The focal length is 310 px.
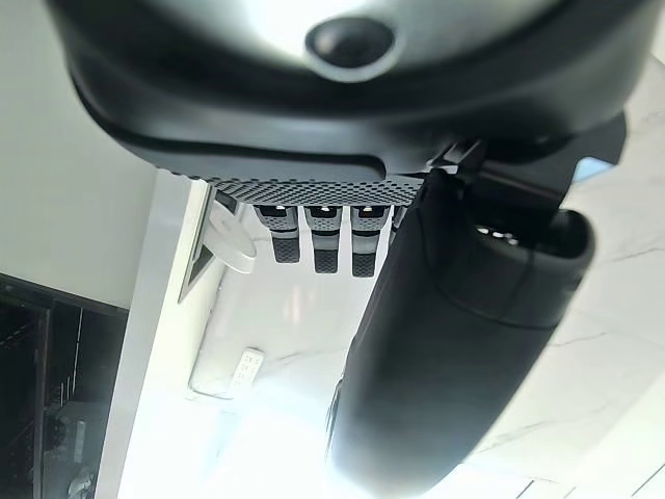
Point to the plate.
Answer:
(230, 243)

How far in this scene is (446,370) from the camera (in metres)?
0.069

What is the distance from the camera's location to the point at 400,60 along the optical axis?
0.158 ft

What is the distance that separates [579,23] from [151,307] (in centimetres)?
47.0

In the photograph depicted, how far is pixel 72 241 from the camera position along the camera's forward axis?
39.4cm

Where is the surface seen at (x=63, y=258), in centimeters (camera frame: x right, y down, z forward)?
(-36.2, -0.3, 40.0)

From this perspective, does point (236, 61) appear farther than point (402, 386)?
No

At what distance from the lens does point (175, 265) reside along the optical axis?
1.276 feet

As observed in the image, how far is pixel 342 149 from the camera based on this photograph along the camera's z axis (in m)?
0.062

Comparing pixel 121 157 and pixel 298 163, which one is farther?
pixel 121 157

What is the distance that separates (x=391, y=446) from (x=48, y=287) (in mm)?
524

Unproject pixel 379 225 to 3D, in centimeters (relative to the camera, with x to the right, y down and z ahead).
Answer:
(1.6, -1.7, 15.1)

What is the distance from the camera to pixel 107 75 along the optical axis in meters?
0.052

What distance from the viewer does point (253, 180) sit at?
0.078 metres

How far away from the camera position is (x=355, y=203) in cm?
10.5

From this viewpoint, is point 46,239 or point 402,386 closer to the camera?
point 402,386

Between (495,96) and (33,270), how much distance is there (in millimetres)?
555
